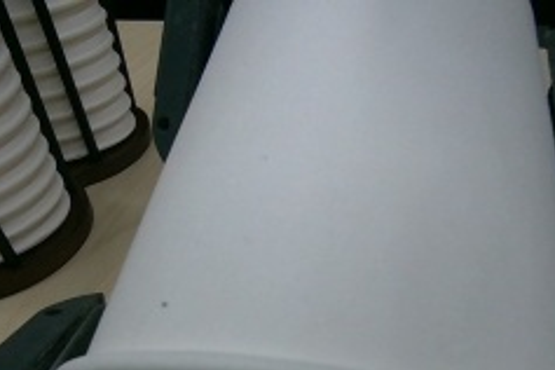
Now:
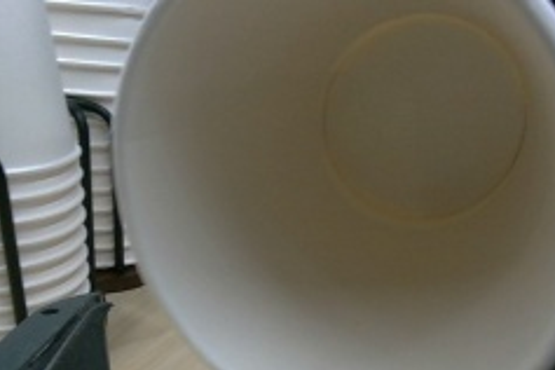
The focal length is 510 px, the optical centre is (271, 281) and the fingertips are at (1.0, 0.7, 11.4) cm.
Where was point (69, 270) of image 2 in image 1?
[31, 169]
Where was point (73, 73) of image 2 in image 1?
out of view
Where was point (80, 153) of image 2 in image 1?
out of view
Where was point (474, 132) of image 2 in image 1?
out of view
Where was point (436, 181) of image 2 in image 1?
out of view
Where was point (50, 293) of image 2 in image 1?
[17, 200]
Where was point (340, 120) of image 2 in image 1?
out of view
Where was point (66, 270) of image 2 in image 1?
[28, 170]
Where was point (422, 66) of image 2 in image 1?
out of view
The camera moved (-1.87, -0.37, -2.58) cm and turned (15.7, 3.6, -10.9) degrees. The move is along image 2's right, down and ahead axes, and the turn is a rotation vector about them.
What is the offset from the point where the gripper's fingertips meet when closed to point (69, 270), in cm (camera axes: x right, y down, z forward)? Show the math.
In image 1: (31, 169)
Lens distortion: small
Corrected for the turn = (31, 169) rotated by (-15.7, -3.6, 10.9) degrees = (12, 262)
Disparity in x = 12 - 69 = -57 px
Pixels from centre = 12 - 271 = -259 px
Depth = (focal length * move right - pixels from centre * move ahead) / disparity = (510 * (-1.87) - (-259) * (-2.58)) / (-57) = (-953.7 - 668.22) / (-57) = -1621.92 / (-57) = 28.5 cm
Right of the camera = (x - centre x) * depth / focal length = (69 - 271) * 28.5 / 510 = -11.3 cm
Down from the camera = (y - centre y) * depth / focal length = (270 - 281) * 28.5 / 510 = -0.6 cm
Offset = (right, down, depth) - fingertips = (-11.3, -0.6, 28.5) - (1.0, 0.7, 11.4) = (-12.3, -1.3, 17.1) cm
Between the fingers? no
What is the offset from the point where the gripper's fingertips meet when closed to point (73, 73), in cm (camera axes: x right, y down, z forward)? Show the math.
In image 1: out of view, so can't triangulate
Depth by eye ~ 28.8 cm
Right of the camera = (x - centre x) * depth / focal length = (73 - 271) * 28.8 / 510 = -11.2 cm
Down from the camera = (y - centre y) * depth / focal length = (73 - 281) * 28.8 / 510 = -11.7 cm
Offset = (right, down, depth) - fingertips = (-11.2, -11.7, 28.8) - (1.0, 0.7, 11.4) = (-12.2, -12.4, 17.4) cm
Between the fingers? no
